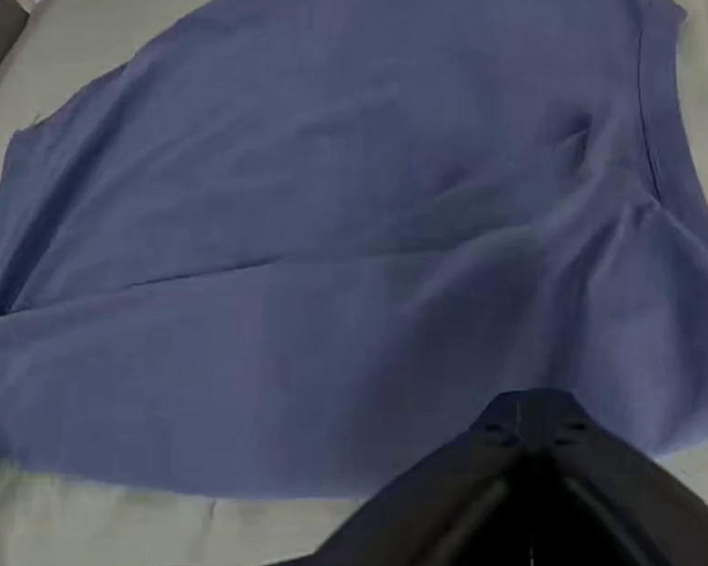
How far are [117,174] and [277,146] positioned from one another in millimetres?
162

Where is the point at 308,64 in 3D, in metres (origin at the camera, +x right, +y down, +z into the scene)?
(-0.033, -0.132, 0.310)

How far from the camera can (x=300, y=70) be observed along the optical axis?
0.31 m

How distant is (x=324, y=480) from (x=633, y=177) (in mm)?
174

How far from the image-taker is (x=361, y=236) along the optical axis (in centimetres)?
24.0

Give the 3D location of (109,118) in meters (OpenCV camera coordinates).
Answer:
(-0.218, -0.126, 0.417)

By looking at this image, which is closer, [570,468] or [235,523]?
[570,468]

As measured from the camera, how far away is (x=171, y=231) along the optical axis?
1.031 feet

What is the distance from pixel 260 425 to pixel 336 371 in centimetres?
4.7

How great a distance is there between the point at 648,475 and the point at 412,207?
17.4 cm

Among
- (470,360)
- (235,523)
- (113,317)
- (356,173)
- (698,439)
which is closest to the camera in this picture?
(698,439)

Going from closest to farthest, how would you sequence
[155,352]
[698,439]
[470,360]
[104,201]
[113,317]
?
[698,439]
[470,360]
[155,352]
[113,317]
[104,201]

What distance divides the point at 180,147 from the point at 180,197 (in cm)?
4.5

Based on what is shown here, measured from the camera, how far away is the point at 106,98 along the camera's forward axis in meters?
0.44

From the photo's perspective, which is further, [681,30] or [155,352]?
[155,352]

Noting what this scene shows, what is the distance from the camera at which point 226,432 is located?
0.24 meters

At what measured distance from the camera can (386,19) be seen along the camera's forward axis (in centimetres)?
29.0

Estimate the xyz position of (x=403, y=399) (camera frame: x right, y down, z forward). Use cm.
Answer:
(1.7, 4.4, 19.7)

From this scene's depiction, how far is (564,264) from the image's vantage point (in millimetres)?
181

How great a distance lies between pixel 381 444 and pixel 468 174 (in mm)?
119

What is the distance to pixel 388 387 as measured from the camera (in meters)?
0.20

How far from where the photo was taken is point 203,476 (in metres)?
0.24

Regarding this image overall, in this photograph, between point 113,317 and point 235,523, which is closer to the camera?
point 235,523
